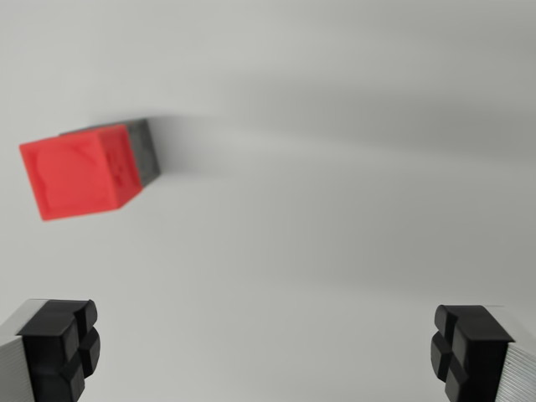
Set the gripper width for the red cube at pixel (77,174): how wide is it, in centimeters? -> 7 centimeters
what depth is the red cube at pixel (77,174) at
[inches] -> 11 inches
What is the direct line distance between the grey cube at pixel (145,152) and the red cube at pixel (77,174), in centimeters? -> 8 centimeters
